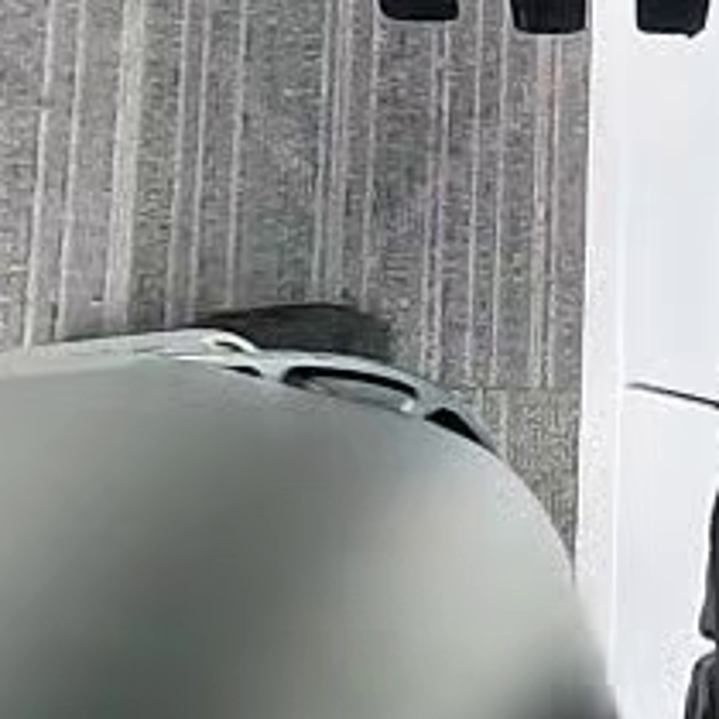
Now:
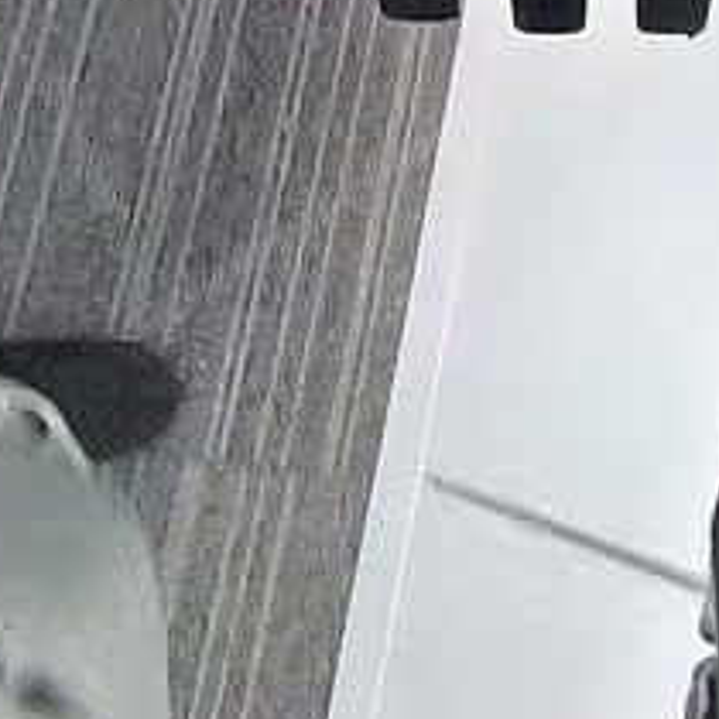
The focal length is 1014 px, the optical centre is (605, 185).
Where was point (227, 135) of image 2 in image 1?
[388, 82]
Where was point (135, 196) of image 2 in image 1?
[314, 152]
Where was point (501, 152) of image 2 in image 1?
[645, 46]
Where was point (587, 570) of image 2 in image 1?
out of view
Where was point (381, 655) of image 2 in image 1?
[610, 554]
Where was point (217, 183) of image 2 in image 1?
[386, 128]
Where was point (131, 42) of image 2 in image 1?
[284, 8]
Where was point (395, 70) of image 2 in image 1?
out of view
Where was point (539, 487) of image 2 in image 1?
out of view
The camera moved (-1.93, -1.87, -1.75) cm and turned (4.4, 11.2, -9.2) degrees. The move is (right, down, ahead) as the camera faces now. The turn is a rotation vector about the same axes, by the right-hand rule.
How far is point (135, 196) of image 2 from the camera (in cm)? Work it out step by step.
Same point in image 1: (314, 152)
Lens distortion: small
Corrected for the turn = (314, 152) rotated by (-4.4, -11.2, 9.2) degrees = (89, 164)
Disparity in x = 89 − 135 = -46 px
Pixels from centre = 89 − 605 = -516 px
Depth = (focal length × move right − pixels from centre × move ahead) / disparity = (1014 × (-1.93) − (-516) × (-1.75)) / (-46) = (-1957.02 − 903) / (-46) = -2860.02 / (-46) = 62.2 cm
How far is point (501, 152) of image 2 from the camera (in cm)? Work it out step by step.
Same point in image 1: (645, 46)
Lens distortion: small
Corrected for the turn = (645, 46) rotated by (-4.4, -11.2, 9.2) degrees = (462, 116)
Disparity in x = 462 − 501 = -39 px
Pixels from centre = 462 − 605 = -143 px
Depth = (focal length × move right − pixels from centre × move ahead) / disparity = (1014 × (-1.93) − (-143) × (-1.75)) / (-39) = (-1957.02 − 250.25) / (-39) = -2207.27 / (-39) = 56.6 cm
